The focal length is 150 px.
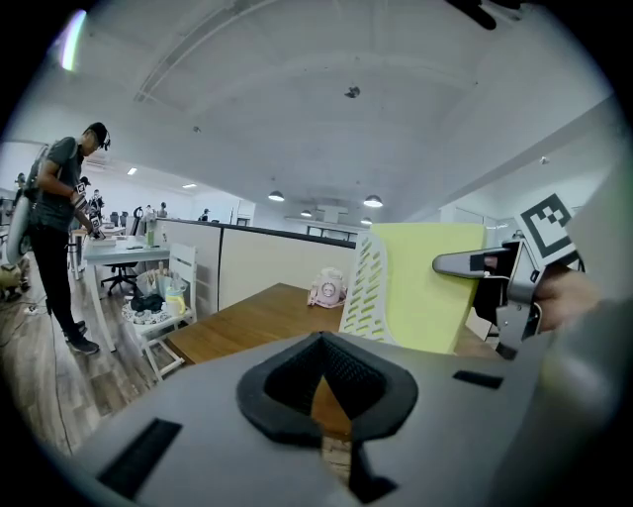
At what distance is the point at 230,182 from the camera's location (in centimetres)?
411.8

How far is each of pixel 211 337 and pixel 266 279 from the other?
53.3 cm

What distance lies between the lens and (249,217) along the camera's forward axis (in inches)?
221.67

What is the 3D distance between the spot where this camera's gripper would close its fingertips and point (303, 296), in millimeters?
599

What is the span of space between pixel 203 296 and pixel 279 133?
3740 mm

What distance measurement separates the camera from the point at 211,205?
500.3 centimetres

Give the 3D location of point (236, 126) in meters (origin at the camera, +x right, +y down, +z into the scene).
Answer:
(-1.949, -3.068, 2.601)

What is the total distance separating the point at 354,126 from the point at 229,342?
3.668 meters

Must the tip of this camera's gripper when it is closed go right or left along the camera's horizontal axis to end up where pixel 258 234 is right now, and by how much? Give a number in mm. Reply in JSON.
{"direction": "left", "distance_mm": 360}

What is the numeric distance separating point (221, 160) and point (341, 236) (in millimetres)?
5994

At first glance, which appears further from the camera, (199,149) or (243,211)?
(243,211)

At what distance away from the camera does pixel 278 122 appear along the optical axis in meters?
2.535

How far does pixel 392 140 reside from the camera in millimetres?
2541

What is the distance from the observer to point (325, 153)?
352.5cm

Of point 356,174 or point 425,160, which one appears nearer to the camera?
point 425,160

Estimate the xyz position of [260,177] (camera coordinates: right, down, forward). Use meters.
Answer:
(-2.170, -2.890, 4.950)

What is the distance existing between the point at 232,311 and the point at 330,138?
151.03 inches

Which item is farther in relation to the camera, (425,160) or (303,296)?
(425,160)

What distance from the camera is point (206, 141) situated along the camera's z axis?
2742mm

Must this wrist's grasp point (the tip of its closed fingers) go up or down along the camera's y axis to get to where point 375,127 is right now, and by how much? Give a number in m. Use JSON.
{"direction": "up", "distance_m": 2.615}

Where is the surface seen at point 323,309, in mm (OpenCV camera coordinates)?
(19, 221, 594)

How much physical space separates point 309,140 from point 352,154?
1.157 metres

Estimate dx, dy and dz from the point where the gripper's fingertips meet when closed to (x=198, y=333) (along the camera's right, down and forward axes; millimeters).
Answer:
(-331, 154, 197)

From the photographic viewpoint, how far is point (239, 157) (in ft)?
12.619

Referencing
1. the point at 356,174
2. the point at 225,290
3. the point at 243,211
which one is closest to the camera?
the point at 225,290

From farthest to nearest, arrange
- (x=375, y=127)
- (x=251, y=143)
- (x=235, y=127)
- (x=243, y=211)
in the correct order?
1. (x=243, y=211)
2. (x=251, y=143)
3. (x=235, y=127)
4. (x=375, y=127)

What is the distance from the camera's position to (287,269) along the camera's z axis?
0.799 meters
